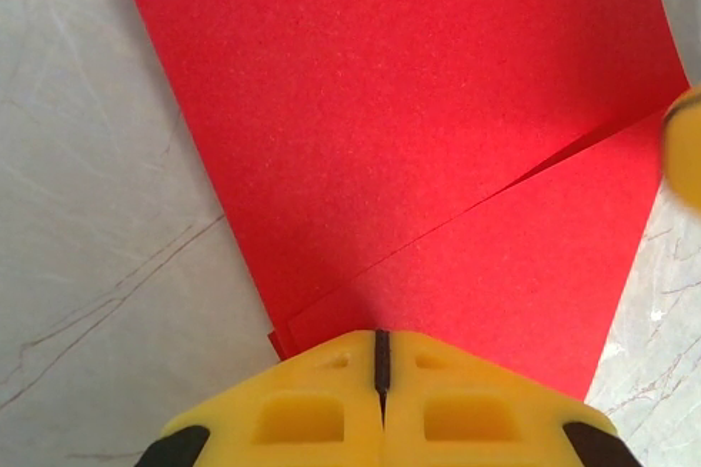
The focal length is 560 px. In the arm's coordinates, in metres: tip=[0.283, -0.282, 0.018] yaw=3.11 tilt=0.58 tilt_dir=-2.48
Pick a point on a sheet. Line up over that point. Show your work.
Sheet: pixel (401, 64)
Spot straight below the gripper: (377, 358)
Gap right in the image ~ 0.003 m
Gap up in the image ~ 0.049 m
Image right, in the arm's axes = (cos(yaw), sin(yaw)) = (cos(3.11), sin(3.11)) = (-1.000, 0.032)
Image up, in the arm's axes = (-sin(yaw), cos(yaw)) = (-0.032, -1.000)
Move = gap right * image right + gap up * image up = 0.003 * (-1.000, 0.032) + 0.049 * (-0.032, -1.000) = (-0.005, -0.049) m
Goal = tip + move = (0.283, -0.282) + (-0.005, -0.049) = (0.278, -0.331) m
Distance to move = sqrt((-0.005)**2 + (-0.049)**2) = 0.049 m
Lined up already (within 0.02 m)? 0.049 >= 0.02, so no
